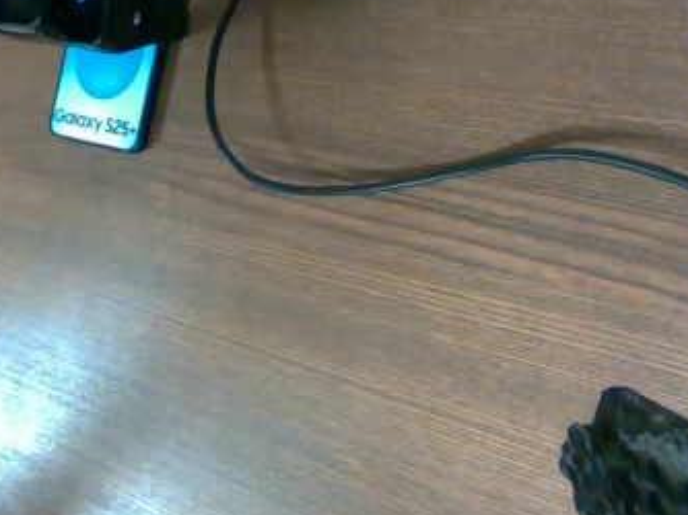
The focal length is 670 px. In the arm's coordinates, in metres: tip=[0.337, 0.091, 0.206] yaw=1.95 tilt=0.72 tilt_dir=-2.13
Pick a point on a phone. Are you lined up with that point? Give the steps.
Phone: pixel (110, 81)
Going straight down, the gripper lands at: (513, 314)
Gap right in the image ≈ -0.222 m
Gap up in the image ≈ 0.127 m
Image right, in the arm's axes = (cos(yaw), sin(yaw)) = (cos(1.95), sin(1.95)) = (-0.370, 0.929)
Image up, in the arm's axes = (-sin(yaw), cos(yaw)) = (-0.929, -0.370)
Move = gap right × image right + gap up × image up = -0.222 × (-0.370, 0.929) + 0.127 × (-0.929, -0.370) = (-0.036, -0.253) m
New position = tip + move = (0.337, 0.091) + (-0.036, -0.253) = (0.301, -0.162) m
Distance to move = √((-0.036)² + (-0.253)²) = 0.256 m
Lined up (within 0.02 m)? 0.256 ≥ 0.02, so no
